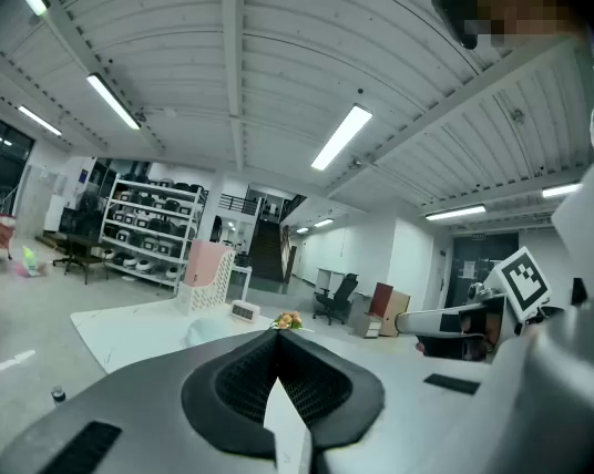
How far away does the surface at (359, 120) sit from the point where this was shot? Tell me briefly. 1.40 metres or so.
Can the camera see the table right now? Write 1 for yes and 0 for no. 1
